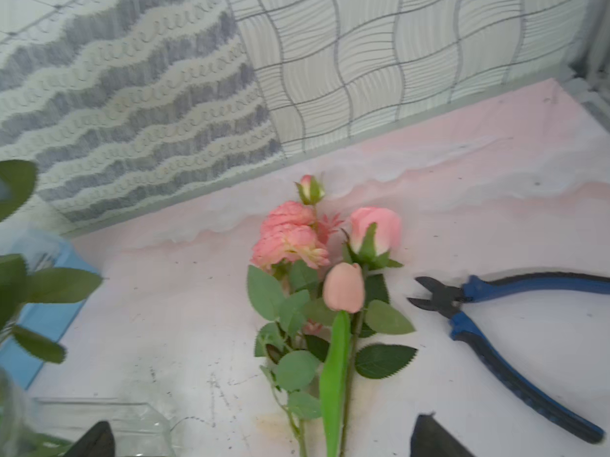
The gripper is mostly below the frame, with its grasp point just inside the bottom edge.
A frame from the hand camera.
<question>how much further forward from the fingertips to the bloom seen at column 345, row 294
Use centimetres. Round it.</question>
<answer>18</answer>
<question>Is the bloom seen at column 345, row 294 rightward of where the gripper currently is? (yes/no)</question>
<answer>yes</answer>
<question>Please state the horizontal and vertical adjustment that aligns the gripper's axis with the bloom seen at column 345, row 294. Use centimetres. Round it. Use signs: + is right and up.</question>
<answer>[7, -7]</answer>
